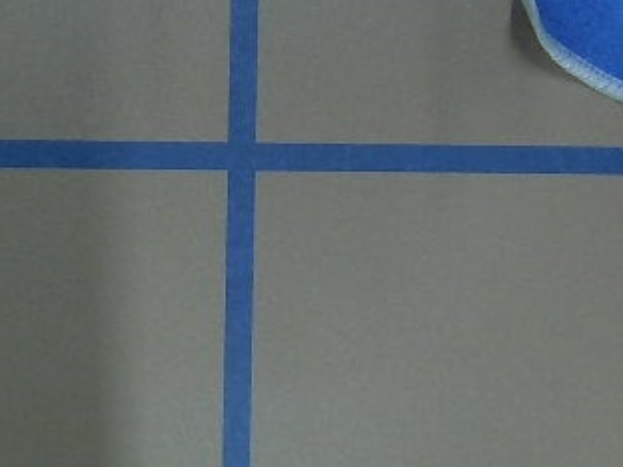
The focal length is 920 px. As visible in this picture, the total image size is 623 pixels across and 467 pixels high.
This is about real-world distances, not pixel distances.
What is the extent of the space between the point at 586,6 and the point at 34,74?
0.197 metres

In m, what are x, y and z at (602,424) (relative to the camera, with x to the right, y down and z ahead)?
(0.106, 0.070, 0.342)

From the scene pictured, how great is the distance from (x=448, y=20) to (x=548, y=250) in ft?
0.295

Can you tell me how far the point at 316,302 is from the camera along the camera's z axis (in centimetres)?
33.4

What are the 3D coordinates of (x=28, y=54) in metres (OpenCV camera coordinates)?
(-0.100, -0.063, 0.323)

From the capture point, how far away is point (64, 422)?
0.330 meters

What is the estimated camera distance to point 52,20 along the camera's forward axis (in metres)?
0.323

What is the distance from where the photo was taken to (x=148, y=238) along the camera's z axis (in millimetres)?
329

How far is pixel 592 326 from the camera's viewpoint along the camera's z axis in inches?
13.40

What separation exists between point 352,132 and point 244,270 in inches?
2.47

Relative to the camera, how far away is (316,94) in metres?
0.330

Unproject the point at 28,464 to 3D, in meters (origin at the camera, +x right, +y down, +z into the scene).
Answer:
(-0.103, 0.084, 0.330)

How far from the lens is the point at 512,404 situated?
1.115ft

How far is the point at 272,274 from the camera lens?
332 millimetres

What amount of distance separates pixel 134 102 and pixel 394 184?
0.097m

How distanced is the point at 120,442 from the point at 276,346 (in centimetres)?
6.7

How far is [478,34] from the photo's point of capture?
1.093 ft
